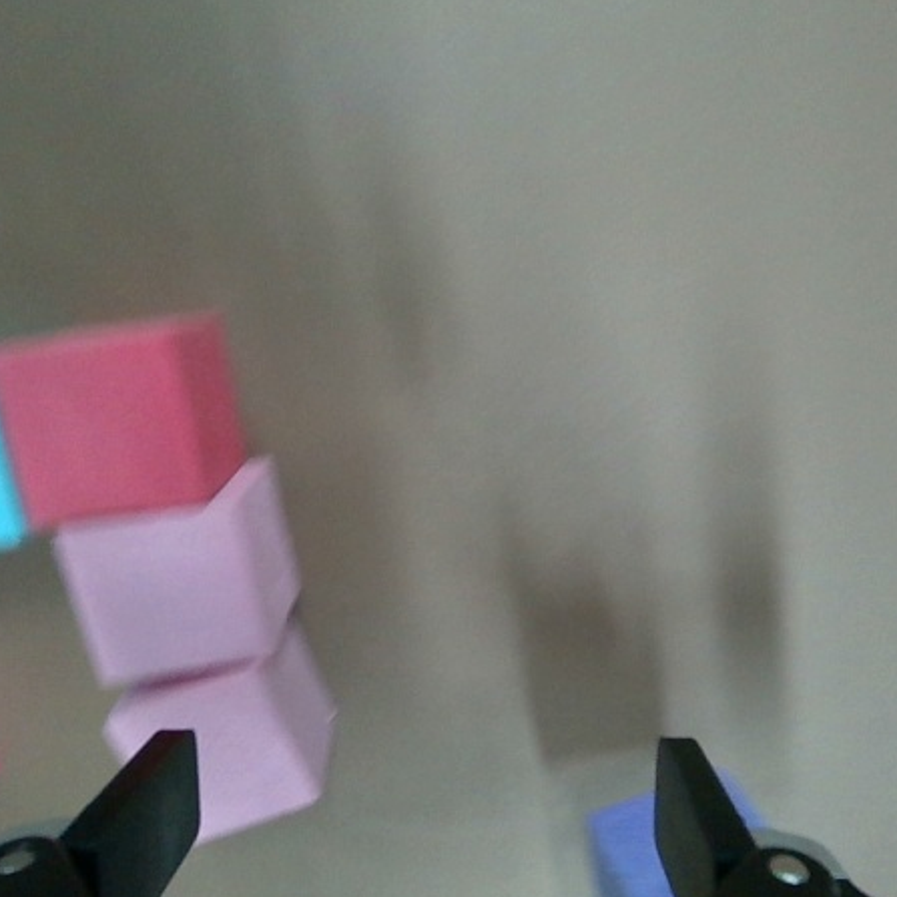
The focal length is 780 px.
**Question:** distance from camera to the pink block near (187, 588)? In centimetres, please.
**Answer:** It's 26.8 cm away.

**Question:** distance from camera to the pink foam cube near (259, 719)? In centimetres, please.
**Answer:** It's 28.4 cm away.

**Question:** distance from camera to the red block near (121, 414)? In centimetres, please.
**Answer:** It's 25.0 cm away.

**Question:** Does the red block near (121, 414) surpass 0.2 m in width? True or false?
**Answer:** false

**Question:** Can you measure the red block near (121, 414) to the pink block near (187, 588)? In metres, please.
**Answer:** My estimate is 0.063 m.

